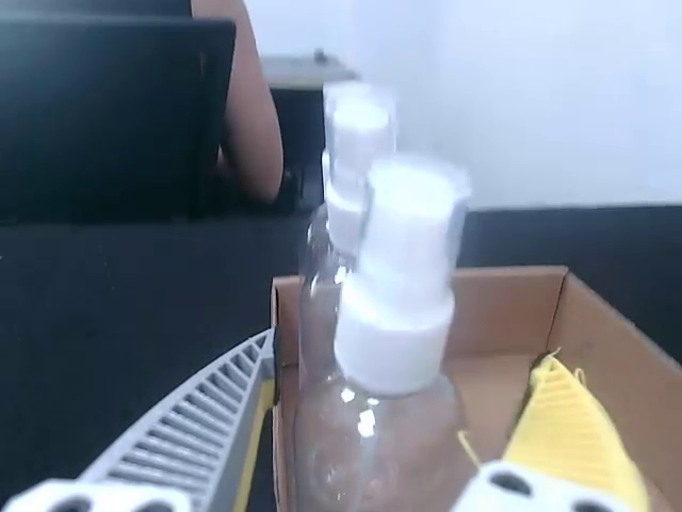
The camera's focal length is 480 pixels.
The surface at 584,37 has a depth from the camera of 89.8 centimetres.
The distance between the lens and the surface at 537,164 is 104.9 centimetres.
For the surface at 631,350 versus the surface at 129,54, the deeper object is the surface at 129,54.
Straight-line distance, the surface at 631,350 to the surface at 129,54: 55.3 centimetres.
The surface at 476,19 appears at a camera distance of 122.4 centimetres.
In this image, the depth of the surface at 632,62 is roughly 80.4 centimetres.
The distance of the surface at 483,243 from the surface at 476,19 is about 99.1 centimetres.
